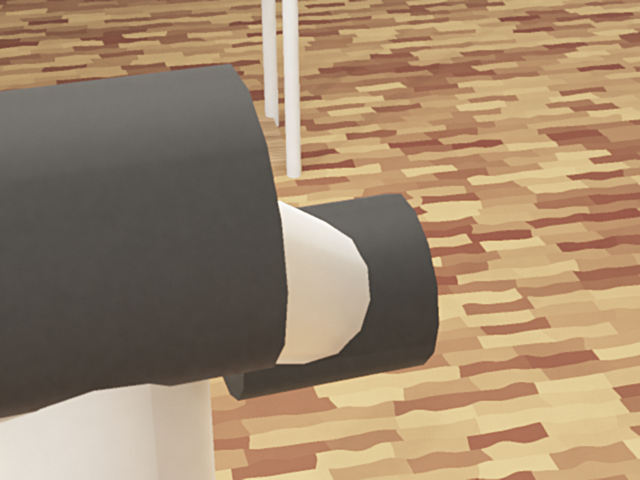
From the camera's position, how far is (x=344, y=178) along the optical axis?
5.198 feet

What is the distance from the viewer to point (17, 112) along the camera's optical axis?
1.072 ft

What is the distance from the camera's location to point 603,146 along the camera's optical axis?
5.455 ft

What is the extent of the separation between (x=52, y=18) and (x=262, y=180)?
6.306 feet

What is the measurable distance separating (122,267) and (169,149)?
0.110 ft

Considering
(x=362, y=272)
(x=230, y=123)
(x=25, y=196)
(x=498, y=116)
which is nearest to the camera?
(x=25, y=196)

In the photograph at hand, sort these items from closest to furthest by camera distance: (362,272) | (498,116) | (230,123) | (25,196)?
(25,196) → (230,123) → (362,272) → (498,116)

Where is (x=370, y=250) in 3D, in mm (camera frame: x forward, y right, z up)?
(595, 24, -5)

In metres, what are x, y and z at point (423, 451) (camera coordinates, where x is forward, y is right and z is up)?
(1.096, 0.092, -0.187)

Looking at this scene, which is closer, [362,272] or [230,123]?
[230,123]

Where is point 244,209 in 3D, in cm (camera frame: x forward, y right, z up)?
(32.4, -2.0, 0.8)

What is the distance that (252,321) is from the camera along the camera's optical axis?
33.5 cm

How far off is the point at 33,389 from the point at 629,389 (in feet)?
3.054

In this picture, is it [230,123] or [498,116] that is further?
[498,116]

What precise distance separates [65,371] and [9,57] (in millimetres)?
1749

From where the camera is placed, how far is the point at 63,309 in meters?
0.315

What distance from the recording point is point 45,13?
85.92 inches

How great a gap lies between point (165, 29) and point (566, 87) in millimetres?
691

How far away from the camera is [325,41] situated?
6.691 feet

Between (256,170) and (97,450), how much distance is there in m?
0.094

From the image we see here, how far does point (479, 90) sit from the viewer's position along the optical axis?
1843 millimetres

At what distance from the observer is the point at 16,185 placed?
31.1cm

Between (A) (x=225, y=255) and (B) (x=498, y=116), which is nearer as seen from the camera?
(A) (x=225, y=255)
